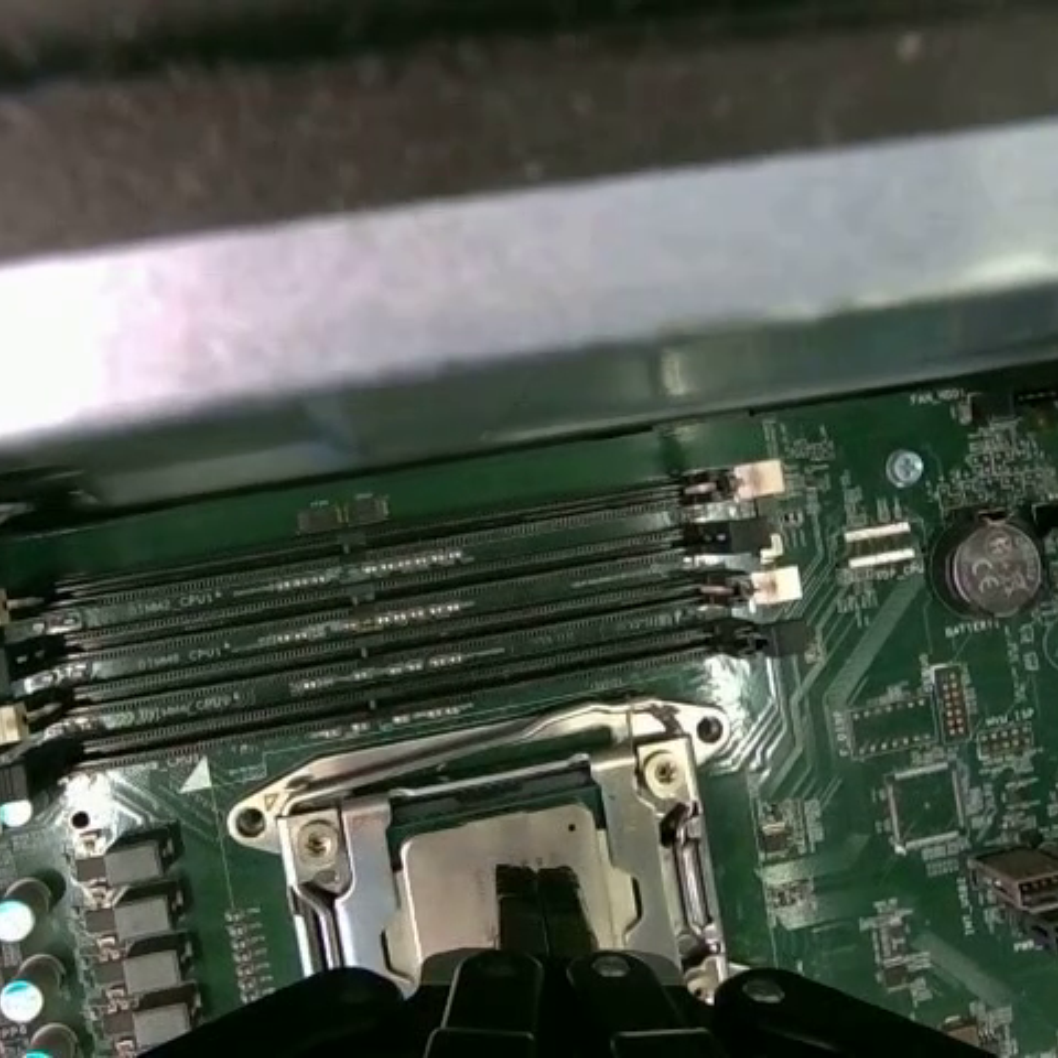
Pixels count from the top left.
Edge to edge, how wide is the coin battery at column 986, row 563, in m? Approx. 0.024 m.
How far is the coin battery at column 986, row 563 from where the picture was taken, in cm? Approx. 18.2 cm.
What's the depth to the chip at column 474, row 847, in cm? Approx. 16.8 cm.
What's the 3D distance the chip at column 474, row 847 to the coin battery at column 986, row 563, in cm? Approx. 12.1 cm.
